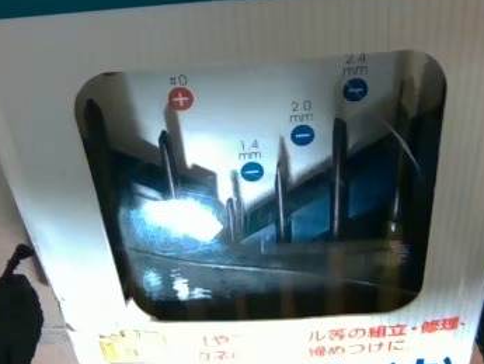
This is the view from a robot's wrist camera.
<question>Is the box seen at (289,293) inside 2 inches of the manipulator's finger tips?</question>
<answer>yep</answer>
